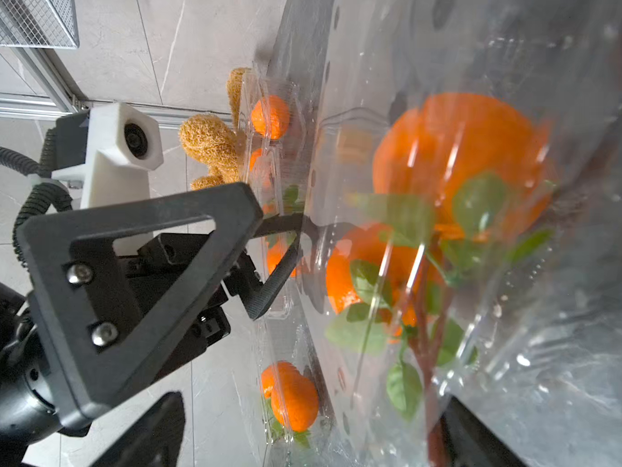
Tell me if the orange near (x=272, y=107) is wider than 11 centimetres.
Answer: No.
What's the distance to the white basket near (x=6, y=7) from the camera position?
Answer: It's roughly 38.3 centimetres from the lens.
